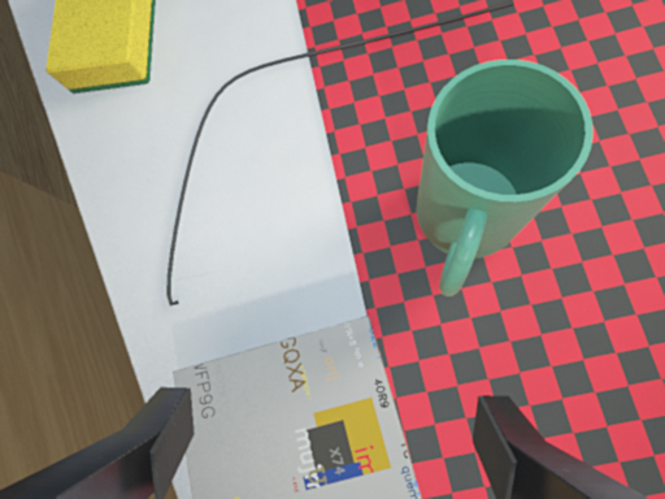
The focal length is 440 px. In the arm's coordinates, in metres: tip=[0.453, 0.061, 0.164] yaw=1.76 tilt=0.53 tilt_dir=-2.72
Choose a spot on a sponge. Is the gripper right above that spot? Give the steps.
Sponge: at (101, 44)
Going straight down, the gripper lands at: (368, 383)
Gap right in the picture ≈ -0.209 m
Gap up in the picture ≈ 0.247 m
Picture right, in the arm's axes = (cos(yaw), sin(yaw)) = (cos(1.76), sin(1.76)) = (-0.188, 0.982)
Picture up, in the arm's axes = (-sin(yaw), cos(yaw)) = (-0.982, -0.188)
Move = gap right × picture right + gap up × picture up = -0.209 × (-0.188, 0.982) + 0.247 × (-0.982, -0.188) = (-0.203, -0.252) m
Goal = tip + move = (0.453, 0.061) + (-0.203, -0.252) = (0.250, -0.191) m
Length of the move = √((-0.203)² + (-0.252)²) = 0.324 m
Lined up (within 0.02 m)? 0.324 ≥ 0.02, so no
